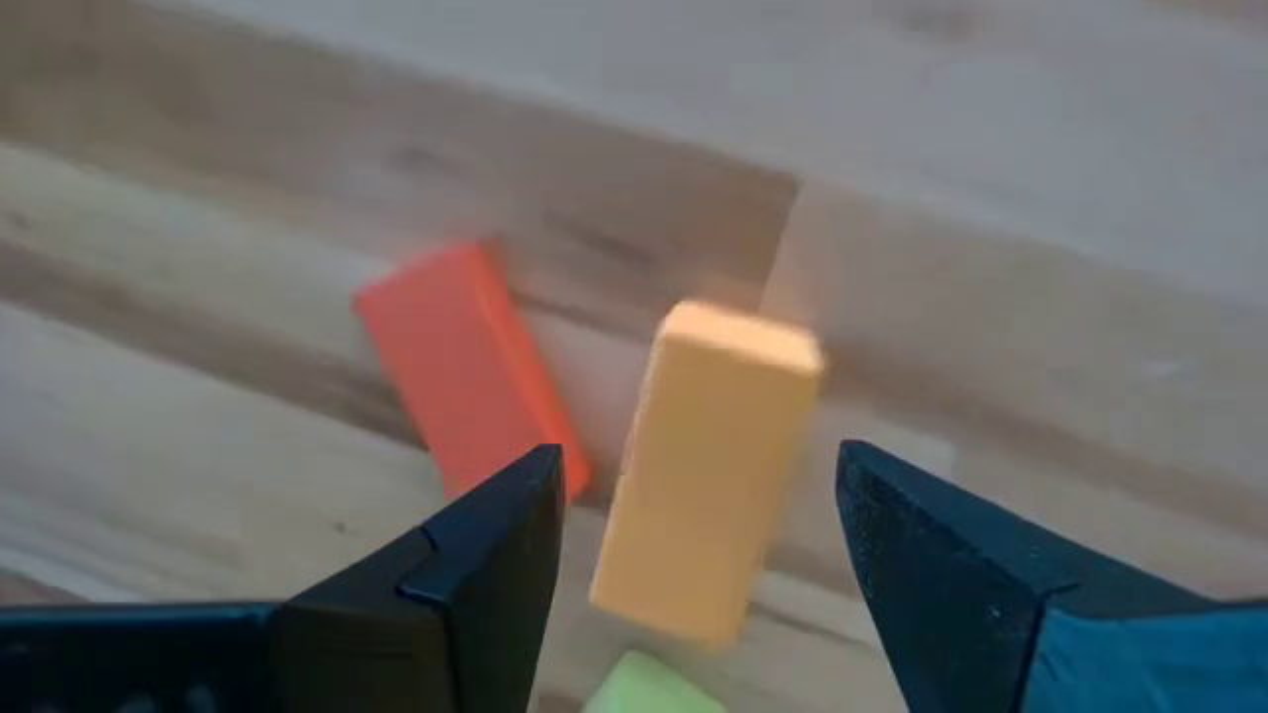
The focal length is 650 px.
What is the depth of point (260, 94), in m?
0.147
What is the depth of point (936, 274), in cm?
13.1
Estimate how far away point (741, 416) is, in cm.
11.5
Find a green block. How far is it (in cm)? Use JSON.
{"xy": [644, 688], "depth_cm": 15.7}
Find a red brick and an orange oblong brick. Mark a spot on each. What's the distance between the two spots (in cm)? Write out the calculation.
Red brick: pixel (462, 387), depth ≈ 13.9 cm
Orange oblong brick: pixel (706, 472), depth ≈ 11.9 cm
Offset across the image ≈ 5.3 cm
Depth offset = 13.9 - 11.9 = 2.0 cm
Distance = sqrt(offset across the image^2 + depth offset^2) = sqrt(5.3^2 + 2.0^2) = 5.7 cm
